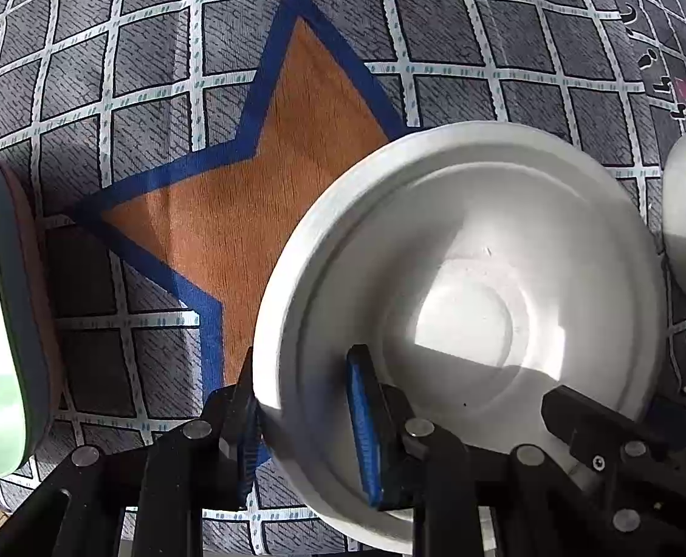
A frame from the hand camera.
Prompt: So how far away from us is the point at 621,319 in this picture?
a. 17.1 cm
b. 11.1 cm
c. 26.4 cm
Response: b

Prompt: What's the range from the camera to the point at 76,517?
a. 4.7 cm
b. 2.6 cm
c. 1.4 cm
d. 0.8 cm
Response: a

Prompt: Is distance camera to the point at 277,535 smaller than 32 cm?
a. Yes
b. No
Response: a

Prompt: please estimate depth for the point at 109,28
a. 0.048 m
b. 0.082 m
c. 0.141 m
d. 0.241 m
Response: c

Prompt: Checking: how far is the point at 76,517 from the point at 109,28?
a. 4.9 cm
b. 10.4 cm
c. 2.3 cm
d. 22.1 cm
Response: d

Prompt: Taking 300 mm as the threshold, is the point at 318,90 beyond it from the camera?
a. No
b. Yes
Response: a

